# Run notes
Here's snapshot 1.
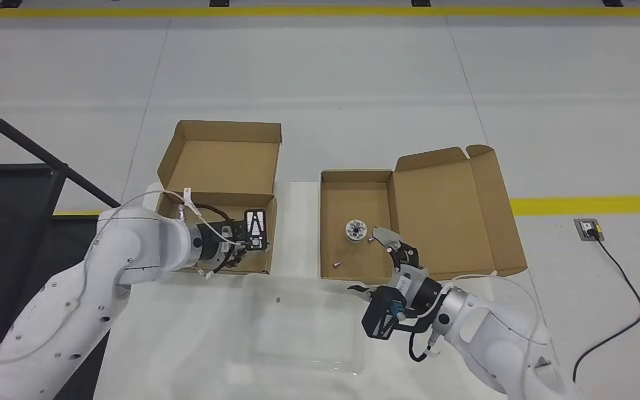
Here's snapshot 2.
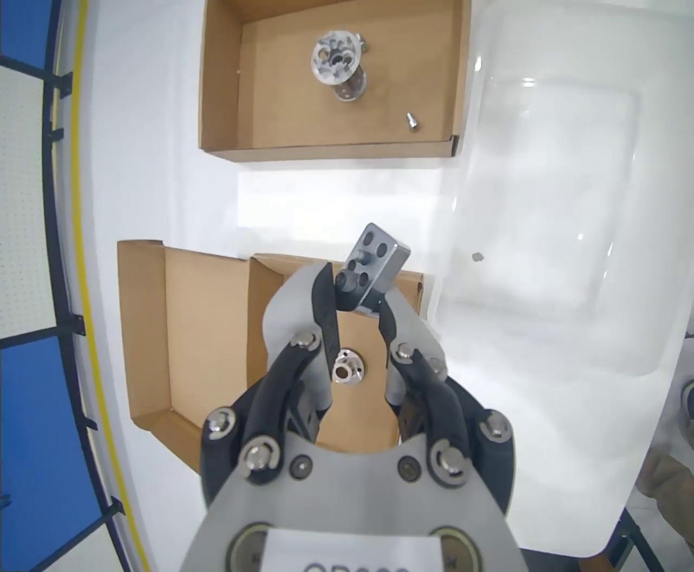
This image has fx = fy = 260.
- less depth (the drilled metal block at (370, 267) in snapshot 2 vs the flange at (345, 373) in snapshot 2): drilled metal block
